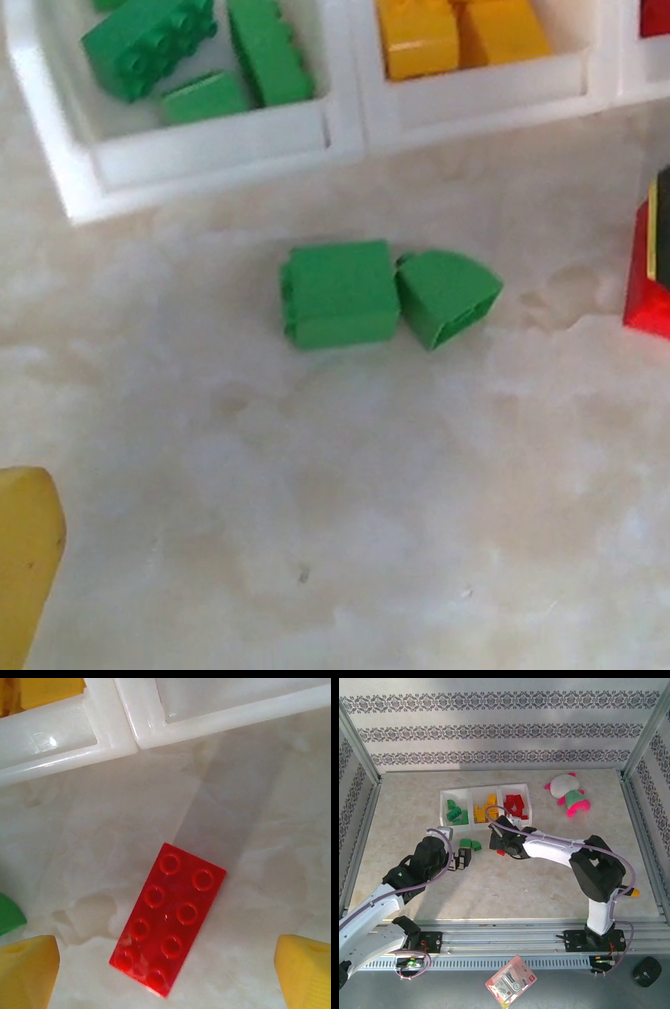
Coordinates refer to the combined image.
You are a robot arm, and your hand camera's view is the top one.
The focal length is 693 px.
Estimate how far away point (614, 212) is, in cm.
32.9
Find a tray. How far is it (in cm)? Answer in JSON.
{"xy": [201, 163], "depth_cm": 27.1}
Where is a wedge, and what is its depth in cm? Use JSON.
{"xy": [446, 297], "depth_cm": 26.3}
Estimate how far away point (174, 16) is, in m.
0.312
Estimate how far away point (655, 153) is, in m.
0.349
